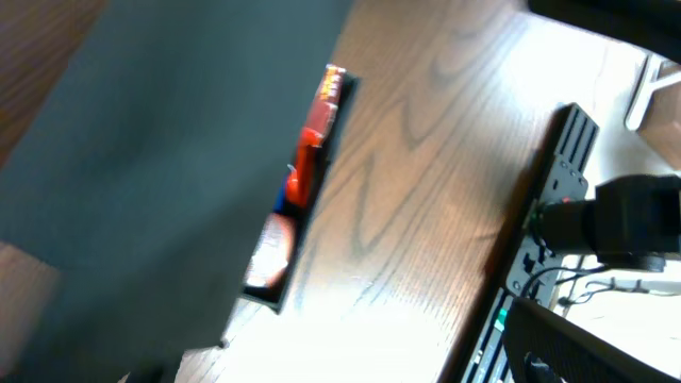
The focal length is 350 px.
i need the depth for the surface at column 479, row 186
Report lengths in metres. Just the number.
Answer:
0.428
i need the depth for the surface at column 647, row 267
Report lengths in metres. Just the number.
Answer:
0.314
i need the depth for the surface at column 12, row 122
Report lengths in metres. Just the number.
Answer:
0.261
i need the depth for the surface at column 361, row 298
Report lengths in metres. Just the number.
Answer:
0.347
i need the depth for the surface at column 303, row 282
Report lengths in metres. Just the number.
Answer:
0.327
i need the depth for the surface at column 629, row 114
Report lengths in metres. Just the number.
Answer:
1.836
